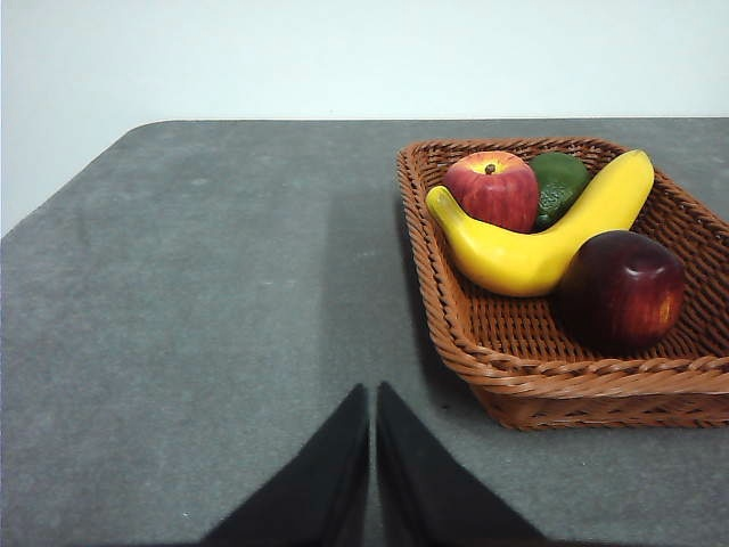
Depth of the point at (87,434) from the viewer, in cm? 25.4
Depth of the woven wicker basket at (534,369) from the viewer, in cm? 21.0
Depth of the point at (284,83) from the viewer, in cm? 66.4
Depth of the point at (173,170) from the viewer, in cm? 54.1
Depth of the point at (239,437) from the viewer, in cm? 25.4
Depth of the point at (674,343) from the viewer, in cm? 30.1
